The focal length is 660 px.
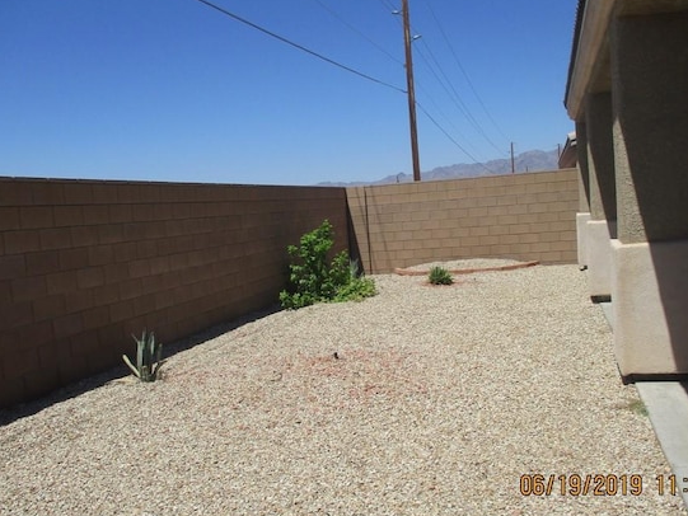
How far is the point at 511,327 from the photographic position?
8.55 metres

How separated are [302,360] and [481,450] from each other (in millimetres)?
3331

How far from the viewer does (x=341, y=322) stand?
9877 mm

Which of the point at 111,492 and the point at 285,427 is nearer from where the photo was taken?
the point at 111,492

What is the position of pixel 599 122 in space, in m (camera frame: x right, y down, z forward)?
(3.76, -1.99, 9.70)

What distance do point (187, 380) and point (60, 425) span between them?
1.43 metres

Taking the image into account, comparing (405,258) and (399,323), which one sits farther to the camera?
(405,258)

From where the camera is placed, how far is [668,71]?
207 inches

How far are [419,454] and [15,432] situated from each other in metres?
3.51

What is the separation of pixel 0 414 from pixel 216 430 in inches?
90.0

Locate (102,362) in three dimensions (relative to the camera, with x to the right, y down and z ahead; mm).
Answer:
(-2783, 1211, 7718)

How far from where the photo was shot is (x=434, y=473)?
4.29 metres

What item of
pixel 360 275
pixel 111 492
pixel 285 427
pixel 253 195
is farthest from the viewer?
pixel 360 275

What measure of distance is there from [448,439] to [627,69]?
10.7 ft

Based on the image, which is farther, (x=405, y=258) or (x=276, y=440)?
(x=405, y=258)

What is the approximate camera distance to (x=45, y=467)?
4.98 m

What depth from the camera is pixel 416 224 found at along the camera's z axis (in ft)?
53.7

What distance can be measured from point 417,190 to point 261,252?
5808 mm

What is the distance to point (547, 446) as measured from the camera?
4528 mm

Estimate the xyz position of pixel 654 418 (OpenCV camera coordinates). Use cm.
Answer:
(224, 116, 472)

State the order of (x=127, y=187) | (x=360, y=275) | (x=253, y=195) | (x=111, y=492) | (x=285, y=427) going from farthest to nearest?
(x=360, y=275)
(x=253, y=195)
(x=127, y=187)
(x=285, y=427)
(x=111, y=492)

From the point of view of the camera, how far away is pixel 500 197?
15676 mm

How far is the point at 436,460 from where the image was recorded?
4.48 m
